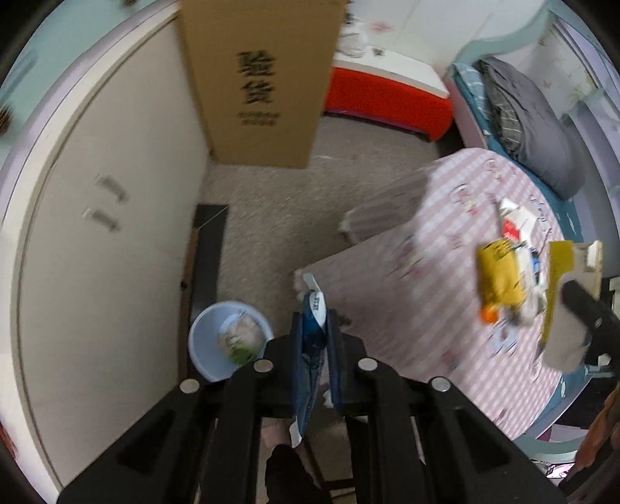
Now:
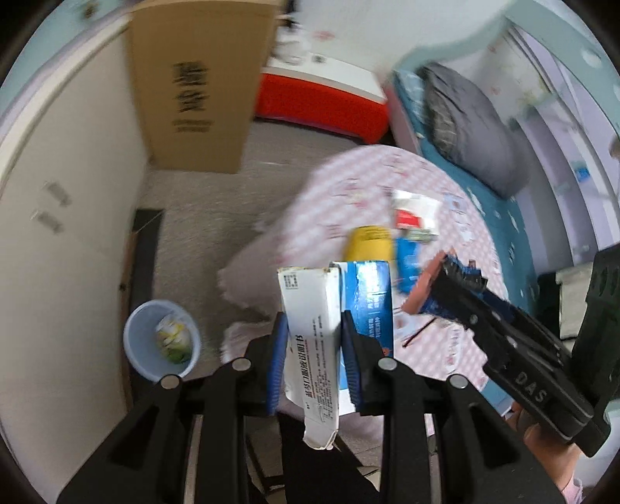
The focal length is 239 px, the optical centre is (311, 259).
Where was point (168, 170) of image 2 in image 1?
[230, 164]
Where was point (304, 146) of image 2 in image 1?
[370, 141]
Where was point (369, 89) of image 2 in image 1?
[432, 83]
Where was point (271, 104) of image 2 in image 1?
[335, 98]
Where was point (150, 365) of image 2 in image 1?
[215, 368]
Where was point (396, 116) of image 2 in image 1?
[460, 112]
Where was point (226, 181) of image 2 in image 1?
[294, 176]
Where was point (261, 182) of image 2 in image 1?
[331, 178]
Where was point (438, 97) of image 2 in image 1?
[500, 93]
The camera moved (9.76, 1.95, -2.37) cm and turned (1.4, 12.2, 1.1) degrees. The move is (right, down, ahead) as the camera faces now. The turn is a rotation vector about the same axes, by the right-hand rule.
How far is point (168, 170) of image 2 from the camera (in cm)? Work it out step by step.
Match in image 1: (230, 164)
Lens distortion: too large to triangulate
Depth by eye ≈ 95.2 cm
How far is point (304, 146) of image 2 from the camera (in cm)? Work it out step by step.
Match in image 1: (370, 141)
Lens distortion: too large to triangulate
Depth by eye ≈ 125.1 cm
